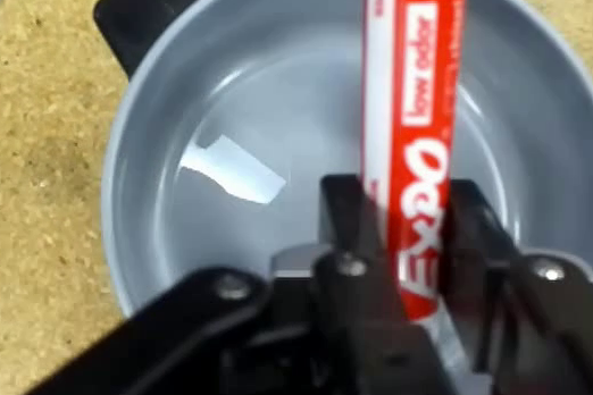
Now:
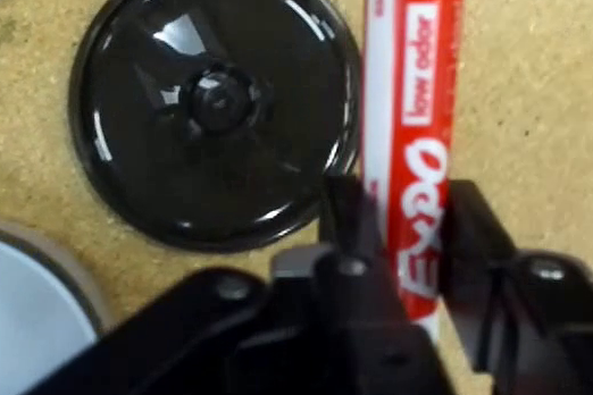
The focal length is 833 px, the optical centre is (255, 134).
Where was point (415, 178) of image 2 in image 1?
moved
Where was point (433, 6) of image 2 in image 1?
moved
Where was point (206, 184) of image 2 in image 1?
out of view
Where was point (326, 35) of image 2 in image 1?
out of view
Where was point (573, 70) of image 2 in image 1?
out of view
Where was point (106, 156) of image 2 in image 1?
out of view
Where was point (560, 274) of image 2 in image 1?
on the gripper
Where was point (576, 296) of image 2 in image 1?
on the gripper
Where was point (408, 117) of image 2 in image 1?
moved
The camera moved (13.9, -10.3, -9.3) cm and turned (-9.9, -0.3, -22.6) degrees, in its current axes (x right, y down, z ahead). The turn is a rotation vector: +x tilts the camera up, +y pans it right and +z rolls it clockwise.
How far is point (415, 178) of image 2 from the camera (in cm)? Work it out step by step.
Match in image 1: it moved, so can't triangulate
Estimated depth ≈ 17.1 cm
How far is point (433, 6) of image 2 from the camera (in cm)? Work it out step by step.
Match in image 1: it moved, so can't triangulate
Estimated depth ≈ 16.7 cm
